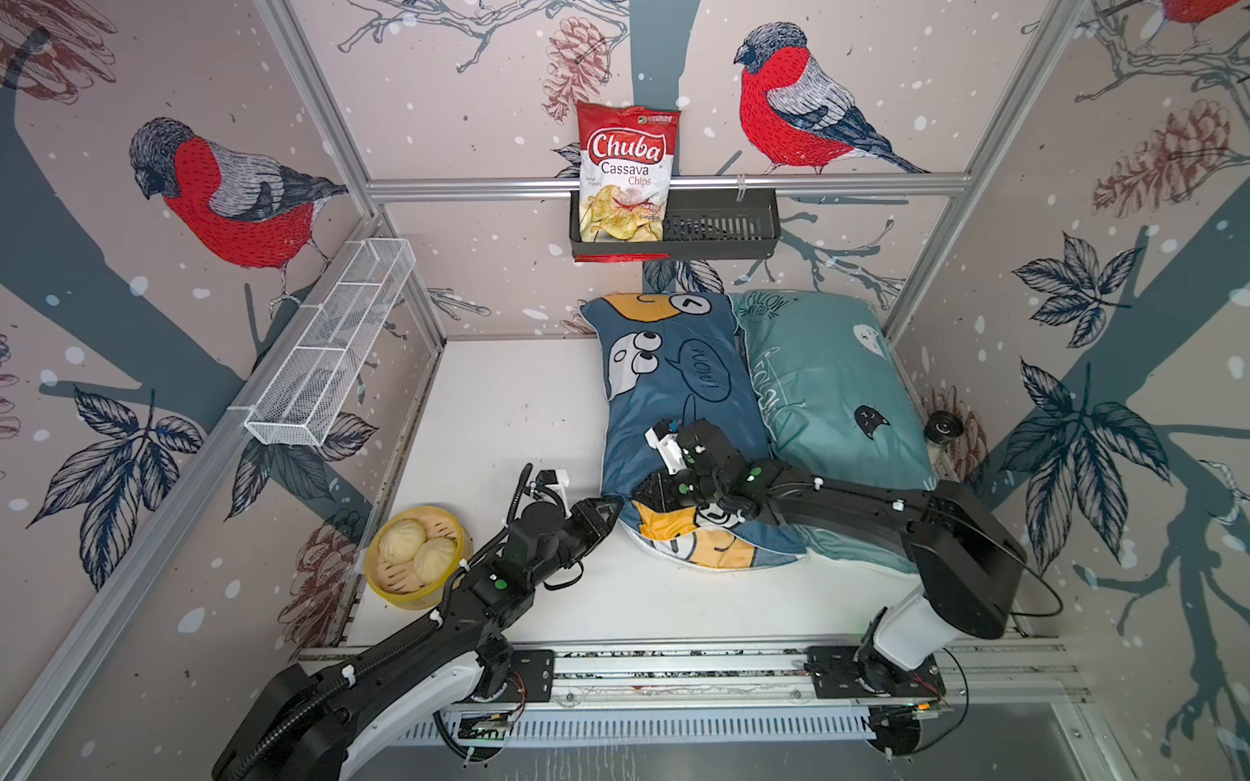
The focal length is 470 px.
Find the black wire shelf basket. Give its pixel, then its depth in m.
(701, 224), 1.084 m
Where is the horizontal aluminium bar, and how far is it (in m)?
(373, 181), 0.943 m
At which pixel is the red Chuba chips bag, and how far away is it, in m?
(628, 152), 0.844 m
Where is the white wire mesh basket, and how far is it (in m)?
(334, 332), 0.813 m
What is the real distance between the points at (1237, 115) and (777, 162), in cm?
59.1
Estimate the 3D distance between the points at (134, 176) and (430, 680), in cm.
68.0
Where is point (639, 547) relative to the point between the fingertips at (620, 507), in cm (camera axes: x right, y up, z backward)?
3.3, -7.7, -2.2
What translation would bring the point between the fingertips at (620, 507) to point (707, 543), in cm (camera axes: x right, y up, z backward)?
15.7, -8.0, -5.0
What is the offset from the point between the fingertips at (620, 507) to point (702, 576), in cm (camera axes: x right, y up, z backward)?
14.7, -13.5, -4.0
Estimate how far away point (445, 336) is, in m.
1.261
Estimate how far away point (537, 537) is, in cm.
61.0
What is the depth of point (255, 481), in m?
0.701
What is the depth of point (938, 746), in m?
0.685
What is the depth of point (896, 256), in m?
1.093
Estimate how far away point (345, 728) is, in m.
0.420
